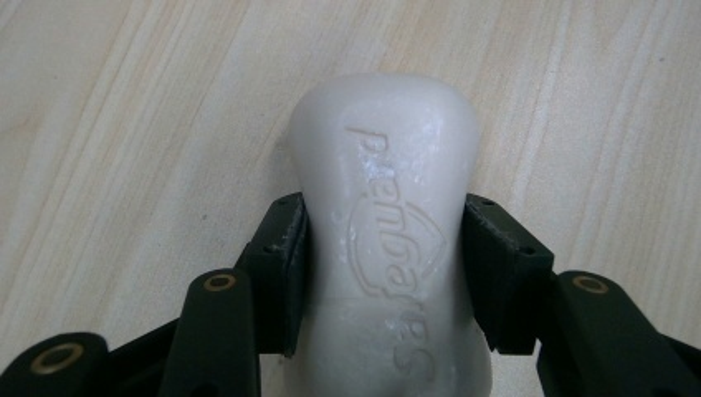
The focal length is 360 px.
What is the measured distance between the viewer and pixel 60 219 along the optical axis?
4.51 inches

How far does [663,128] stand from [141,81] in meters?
0.176

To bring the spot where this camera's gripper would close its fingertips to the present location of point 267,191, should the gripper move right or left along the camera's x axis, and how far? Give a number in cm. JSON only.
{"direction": "left", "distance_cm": 3.7}

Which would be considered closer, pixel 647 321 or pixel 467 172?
pixel 647 321

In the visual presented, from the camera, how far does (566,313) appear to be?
0.199 ft

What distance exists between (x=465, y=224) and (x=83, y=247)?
0.382 feet

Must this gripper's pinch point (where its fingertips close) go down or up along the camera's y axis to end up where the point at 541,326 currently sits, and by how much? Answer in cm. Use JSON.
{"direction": "down", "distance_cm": 1.7}

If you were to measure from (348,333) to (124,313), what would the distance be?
8.2 cm

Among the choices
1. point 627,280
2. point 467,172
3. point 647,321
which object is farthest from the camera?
point 627,280

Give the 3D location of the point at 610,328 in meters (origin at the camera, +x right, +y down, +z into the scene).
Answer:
(0.041, 0.020, 0.055)

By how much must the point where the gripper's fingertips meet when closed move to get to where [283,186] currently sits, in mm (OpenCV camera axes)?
(-31, -12, 2)

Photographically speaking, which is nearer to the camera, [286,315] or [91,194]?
[286,315]

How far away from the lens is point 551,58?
4.79 inches

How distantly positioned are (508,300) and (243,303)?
0.049m

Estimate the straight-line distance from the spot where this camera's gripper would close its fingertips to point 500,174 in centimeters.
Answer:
4.2

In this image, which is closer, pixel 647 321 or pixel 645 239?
pixel 647 321

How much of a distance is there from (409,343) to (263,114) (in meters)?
0.085

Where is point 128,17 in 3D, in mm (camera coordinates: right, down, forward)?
(-78, -63, 124)

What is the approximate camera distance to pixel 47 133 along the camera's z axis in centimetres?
11.8

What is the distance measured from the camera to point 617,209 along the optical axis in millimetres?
115

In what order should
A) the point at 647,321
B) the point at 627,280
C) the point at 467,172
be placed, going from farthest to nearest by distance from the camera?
the point at 627,280, the point at 467,172, the point at 647,321

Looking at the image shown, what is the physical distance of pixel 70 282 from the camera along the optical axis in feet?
0.368

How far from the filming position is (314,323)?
7.3 centimetres

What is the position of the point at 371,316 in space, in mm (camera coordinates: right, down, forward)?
(4, 23, 70)

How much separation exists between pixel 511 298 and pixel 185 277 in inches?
3.68

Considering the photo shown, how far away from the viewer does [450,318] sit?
73mm

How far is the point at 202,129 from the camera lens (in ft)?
0.389
